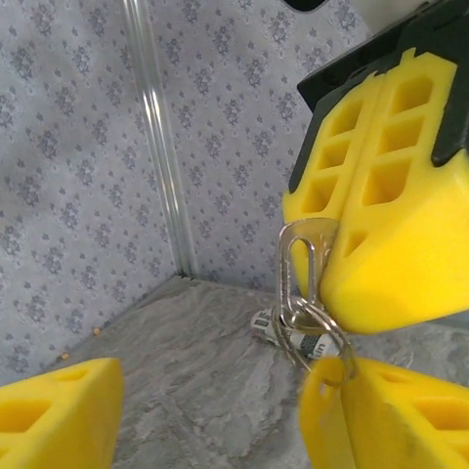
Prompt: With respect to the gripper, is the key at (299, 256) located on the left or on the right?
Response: Pretty sure it's right.

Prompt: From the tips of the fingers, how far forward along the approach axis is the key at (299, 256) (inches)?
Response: 0.4 inches.

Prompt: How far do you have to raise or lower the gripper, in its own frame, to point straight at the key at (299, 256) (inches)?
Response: It's 1.1 inches up.

